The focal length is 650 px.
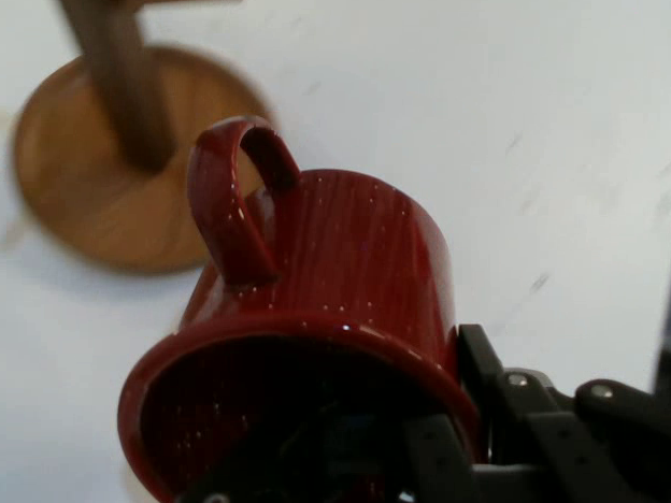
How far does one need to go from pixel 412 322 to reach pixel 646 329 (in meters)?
0.277

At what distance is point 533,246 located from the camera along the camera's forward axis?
1.250 ft

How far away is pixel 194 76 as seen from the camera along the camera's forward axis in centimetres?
39.8

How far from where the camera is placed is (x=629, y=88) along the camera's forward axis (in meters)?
0.439

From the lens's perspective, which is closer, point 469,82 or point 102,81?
point 102,81

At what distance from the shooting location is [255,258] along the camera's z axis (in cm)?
13.2

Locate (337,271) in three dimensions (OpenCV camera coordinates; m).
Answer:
(0.000, 0.004, 0.141)

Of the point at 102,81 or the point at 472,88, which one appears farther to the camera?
the point at 472,88

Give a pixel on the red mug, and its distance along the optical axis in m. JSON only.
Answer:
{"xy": [333, 316], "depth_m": 0.126}

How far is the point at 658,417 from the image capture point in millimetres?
127

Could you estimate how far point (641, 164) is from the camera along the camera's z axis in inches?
16.25

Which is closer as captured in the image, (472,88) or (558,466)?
(558,466)

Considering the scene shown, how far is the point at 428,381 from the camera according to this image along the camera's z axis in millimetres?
132

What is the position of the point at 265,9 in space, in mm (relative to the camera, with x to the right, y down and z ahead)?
(-47, -163, 439)

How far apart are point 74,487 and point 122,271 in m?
0.110

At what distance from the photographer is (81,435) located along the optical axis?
317mm

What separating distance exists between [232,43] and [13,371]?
23.8 cm
